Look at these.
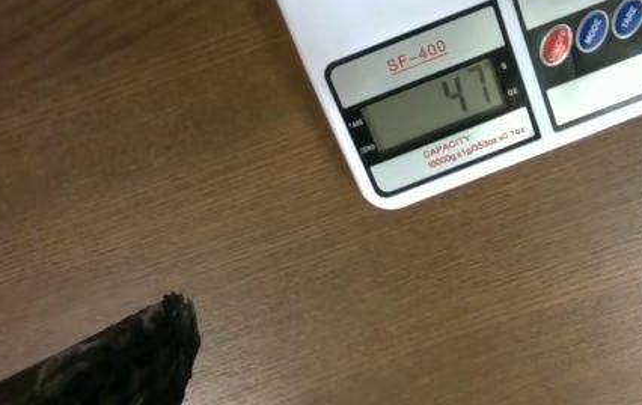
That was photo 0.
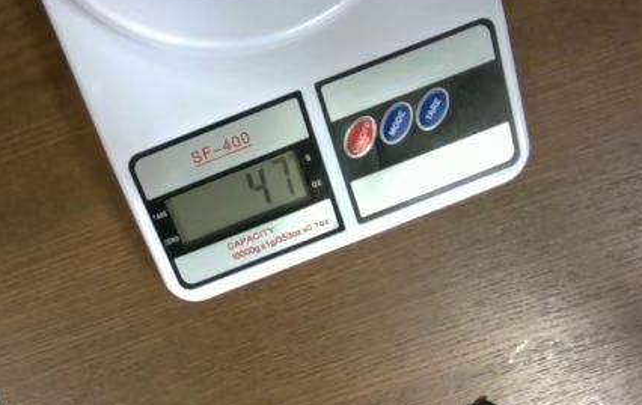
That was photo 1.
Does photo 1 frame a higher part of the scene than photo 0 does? yes
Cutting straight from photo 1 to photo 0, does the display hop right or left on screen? right
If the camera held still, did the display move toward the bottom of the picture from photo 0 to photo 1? yes
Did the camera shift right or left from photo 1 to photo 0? left
